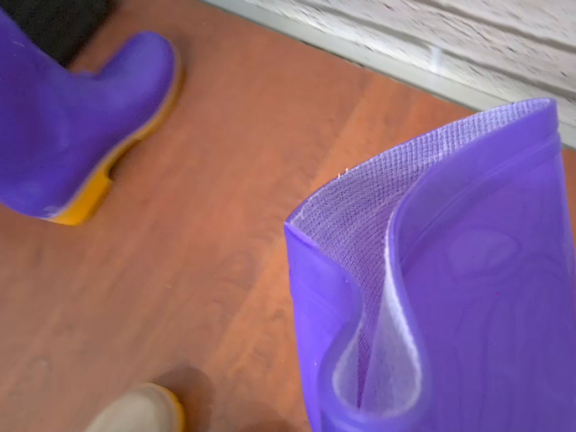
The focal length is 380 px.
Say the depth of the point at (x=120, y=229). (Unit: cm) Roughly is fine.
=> 46 centimeters.
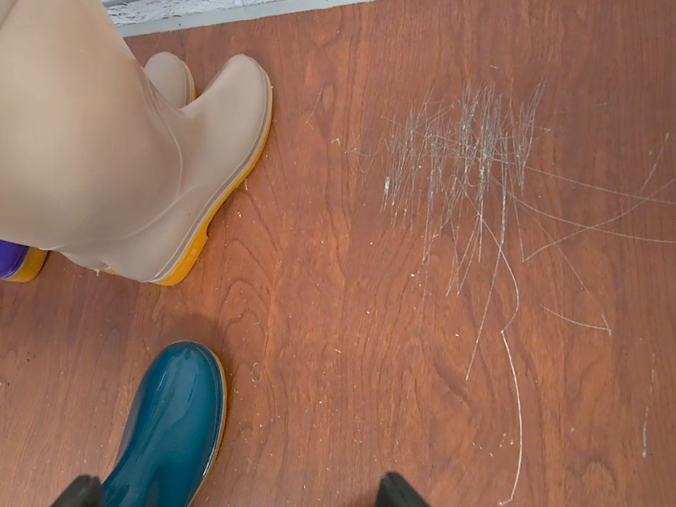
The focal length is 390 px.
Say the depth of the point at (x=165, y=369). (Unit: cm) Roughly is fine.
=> 30 centimeters.
